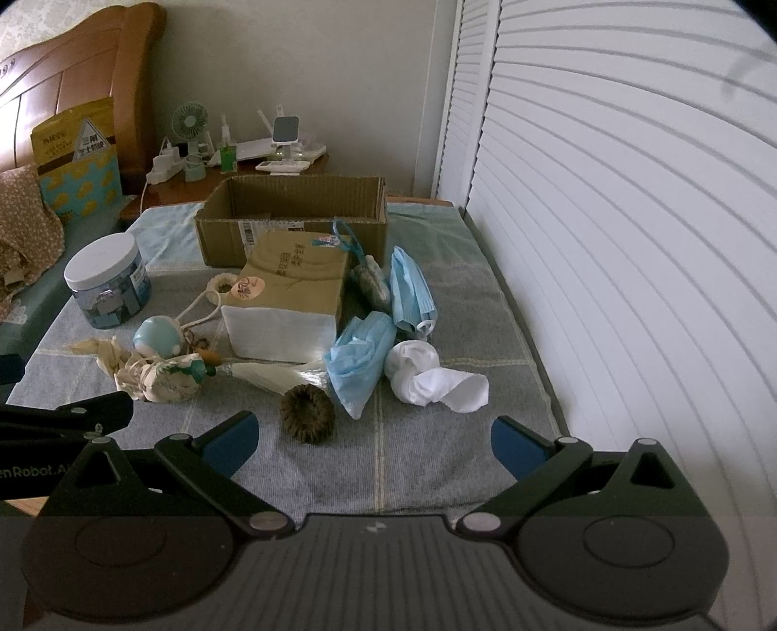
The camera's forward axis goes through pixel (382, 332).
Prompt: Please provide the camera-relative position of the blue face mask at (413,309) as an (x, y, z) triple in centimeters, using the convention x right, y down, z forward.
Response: 3.2, -2.0, 30.7

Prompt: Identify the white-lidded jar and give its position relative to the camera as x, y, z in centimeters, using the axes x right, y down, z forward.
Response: -27.5, -5.7, 29.0

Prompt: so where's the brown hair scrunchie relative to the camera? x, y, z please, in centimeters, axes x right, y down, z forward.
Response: -5.2, 5.5, 26.3

